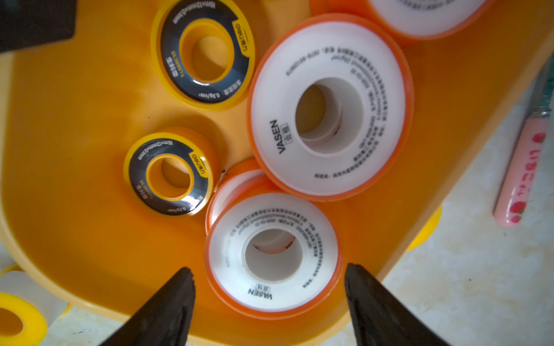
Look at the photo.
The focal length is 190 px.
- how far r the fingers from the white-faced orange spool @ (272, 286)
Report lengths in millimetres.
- Estimated at 17 millimetres.
